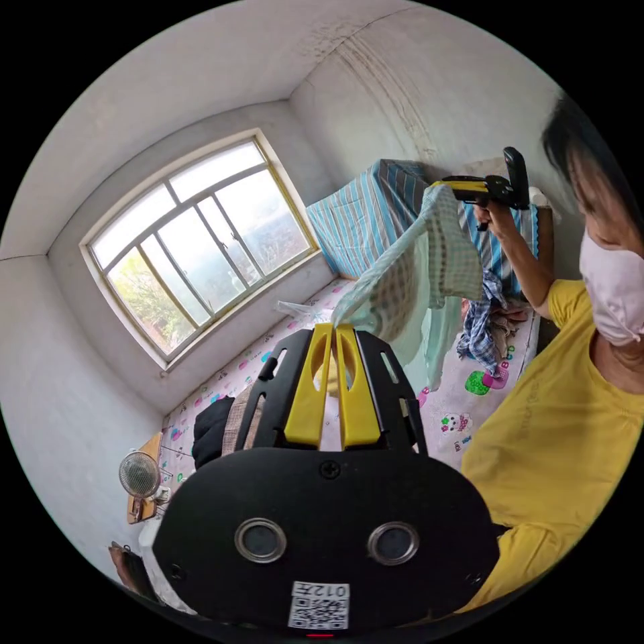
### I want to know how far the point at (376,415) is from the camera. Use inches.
2.7 in

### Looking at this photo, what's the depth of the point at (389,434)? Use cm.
6.2 cm

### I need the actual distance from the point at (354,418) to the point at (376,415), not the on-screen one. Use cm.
0.9 cm

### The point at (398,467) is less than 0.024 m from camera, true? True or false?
false

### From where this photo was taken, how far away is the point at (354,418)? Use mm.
68 mm

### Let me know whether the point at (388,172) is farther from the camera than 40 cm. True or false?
true

